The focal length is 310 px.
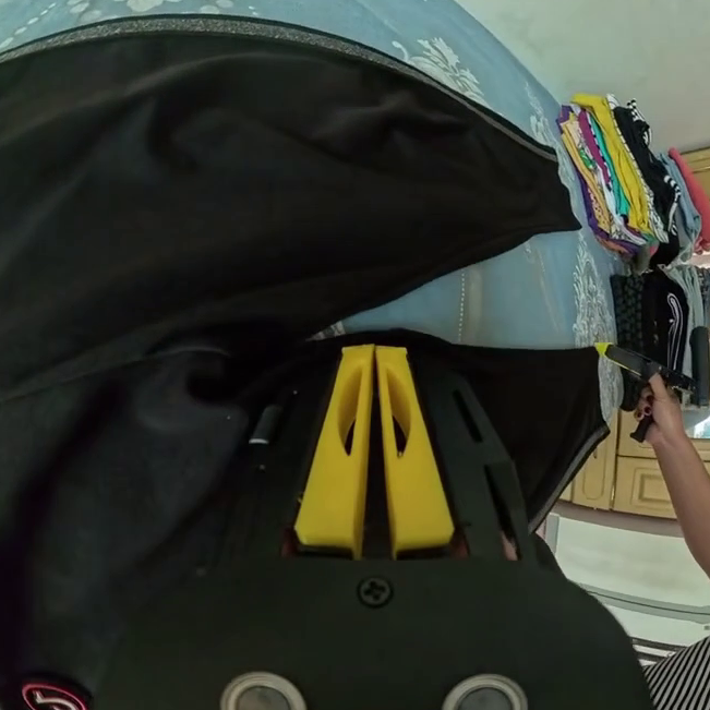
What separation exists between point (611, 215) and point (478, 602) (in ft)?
3.000

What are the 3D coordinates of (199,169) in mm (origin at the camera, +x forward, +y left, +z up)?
(141, 88, 102)

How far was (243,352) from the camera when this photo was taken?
158mm

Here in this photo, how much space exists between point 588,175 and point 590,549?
186.6 cm

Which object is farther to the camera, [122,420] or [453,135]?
[453,135]

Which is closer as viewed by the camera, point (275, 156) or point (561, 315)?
point (275, 156)

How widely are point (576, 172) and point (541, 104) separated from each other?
0.214 meters

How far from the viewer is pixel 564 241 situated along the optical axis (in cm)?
46.2

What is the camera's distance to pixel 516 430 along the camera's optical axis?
0.980 feet

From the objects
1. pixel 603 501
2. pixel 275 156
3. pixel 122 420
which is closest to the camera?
pixel 122 420

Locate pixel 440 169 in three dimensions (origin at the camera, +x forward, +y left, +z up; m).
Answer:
(0.252, -0.078, 0.176)

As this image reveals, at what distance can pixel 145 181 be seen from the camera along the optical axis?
12.4 centimetres

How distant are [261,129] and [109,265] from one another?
12.4 cm

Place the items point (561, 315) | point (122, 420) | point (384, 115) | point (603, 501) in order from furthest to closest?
1. point (603, 501)
2. point (561, 315)
3. point (384, 115)
4. point (122, 420)

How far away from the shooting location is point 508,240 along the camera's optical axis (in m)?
0.313

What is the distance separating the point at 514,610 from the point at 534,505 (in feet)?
1.187

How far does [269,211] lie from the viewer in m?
0.161

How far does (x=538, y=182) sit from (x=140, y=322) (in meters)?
0.567

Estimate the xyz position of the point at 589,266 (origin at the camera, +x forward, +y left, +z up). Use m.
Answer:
(0.556, -0.533, 0.206)

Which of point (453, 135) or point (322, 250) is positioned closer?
point (322, 250)

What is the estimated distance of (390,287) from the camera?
0.692 ft

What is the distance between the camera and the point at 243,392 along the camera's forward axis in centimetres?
15.4

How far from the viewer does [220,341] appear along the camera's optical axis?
0.490 feet
